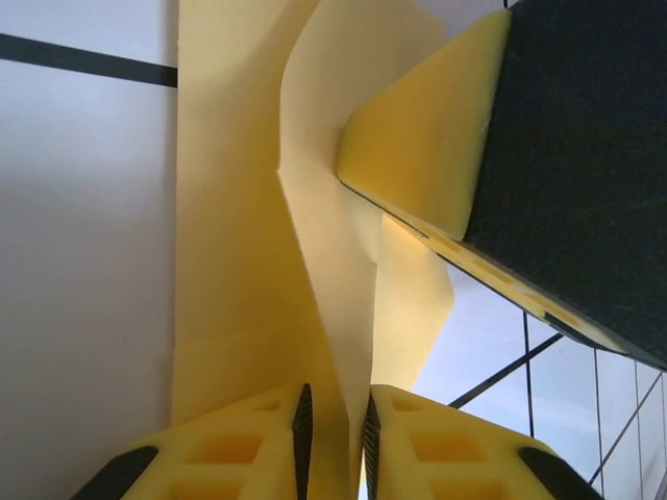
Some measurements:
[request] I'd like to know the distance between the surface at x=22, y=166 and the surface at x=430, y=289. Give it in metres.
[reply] Roughly 0.113 m in a straight line.
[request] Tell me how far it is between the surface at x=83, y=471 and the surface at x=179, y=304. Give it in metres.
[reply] Close to 0.032 m.
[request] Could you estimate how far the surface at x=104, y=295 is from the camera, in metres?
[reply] I'd estimate 0.073 m.
